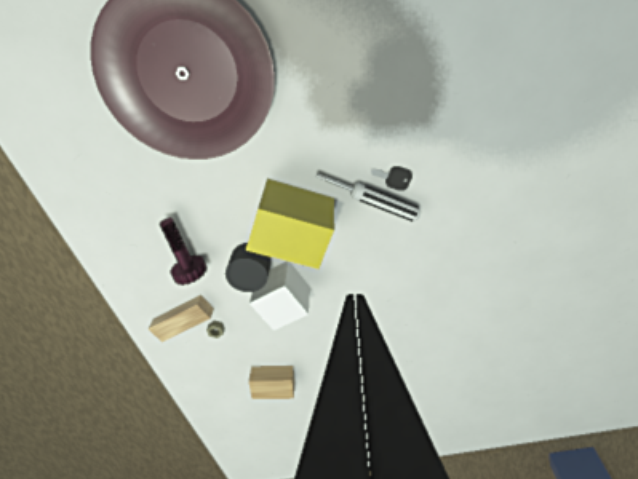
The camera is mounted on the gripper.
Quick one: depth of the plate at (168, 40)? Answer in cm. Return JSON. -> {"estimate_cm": 35.1}
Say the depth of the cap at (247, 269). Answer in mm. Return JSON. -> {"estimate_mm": 455}
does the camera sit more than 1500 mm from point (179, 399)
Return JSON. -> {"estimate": false}
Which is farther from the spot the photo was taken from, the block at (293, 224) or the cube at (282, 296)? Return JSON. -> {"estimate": "cube"}
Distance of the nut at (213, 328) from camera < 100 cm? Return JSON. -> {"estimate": true}
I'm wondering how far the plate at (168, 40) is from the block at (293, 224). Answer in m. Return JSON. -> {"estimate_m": 0.197}
